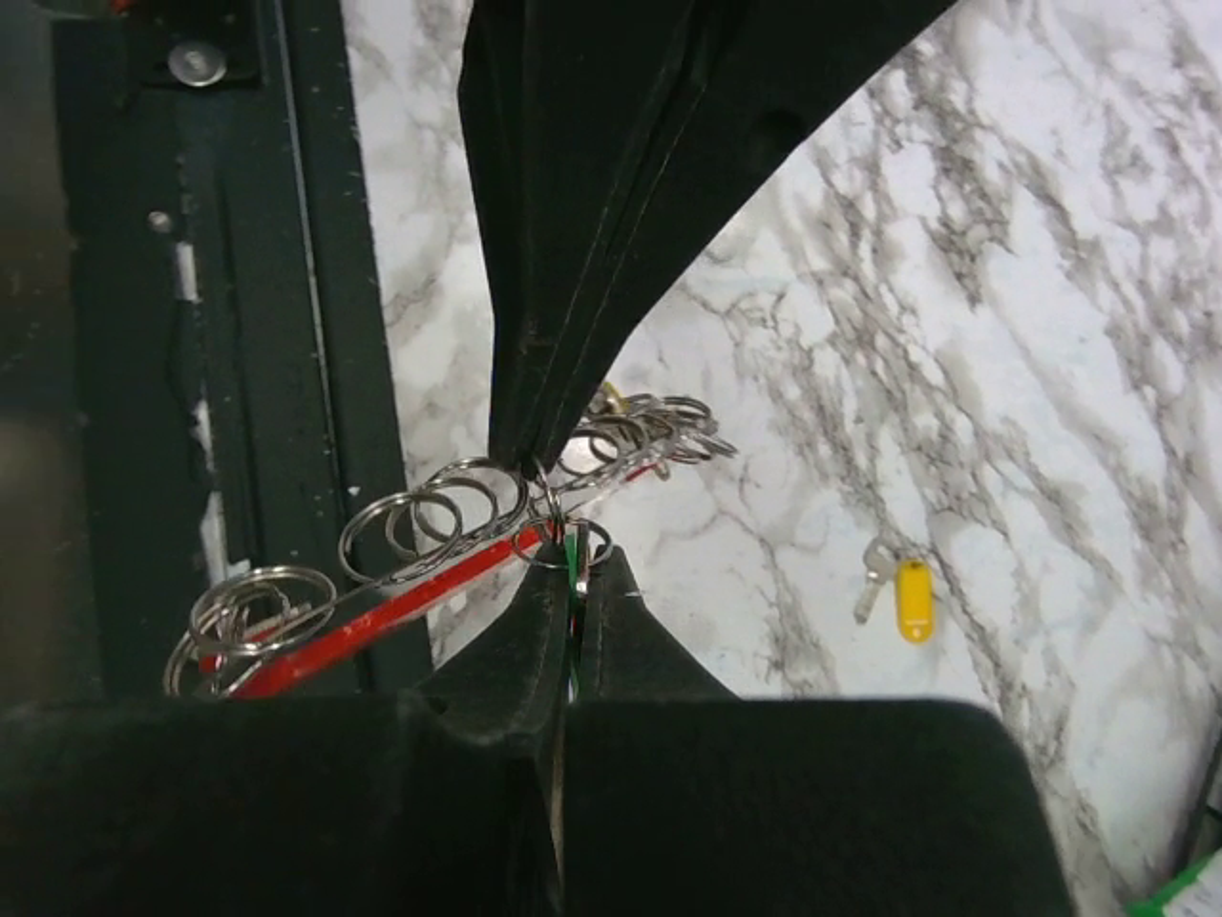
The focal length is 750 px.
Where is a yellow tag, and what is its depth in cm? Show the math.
Pixel: (913, 577)
Edges: (912, 560), (917, 642)
Size in pixels = sqrt((917 - 912)**2 + (642 - 560)**2) = 82 px
Physical size ~ 4.8 cm
Depth = focal length * physical size / size in pixels = 750 * 4.8 / 82 = 43.9 cm
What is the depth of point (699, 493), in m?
0.440
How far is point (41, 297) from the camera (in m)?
0.402
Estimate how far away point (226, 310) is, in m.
0.417
